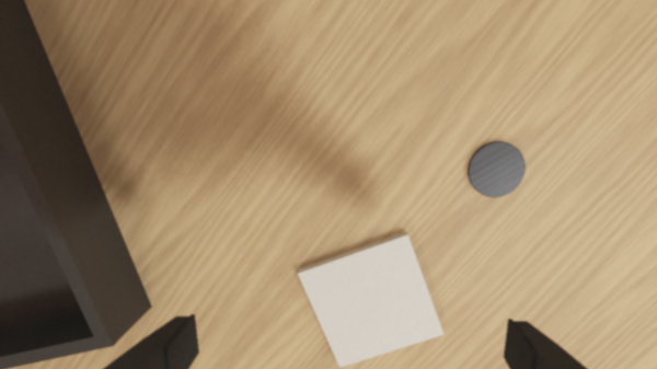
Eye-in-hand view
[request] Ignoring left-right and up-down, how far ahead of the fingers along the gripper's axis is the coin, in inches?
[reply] 2.6 inches.
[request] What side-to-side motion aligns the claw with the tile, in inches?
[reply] Right by 0.3 inches.
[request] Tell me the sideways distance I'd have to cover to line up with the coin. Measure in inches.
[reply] Right by 2.1 inches.
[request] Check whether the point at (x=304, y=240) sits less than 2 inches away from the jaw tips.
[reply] No.
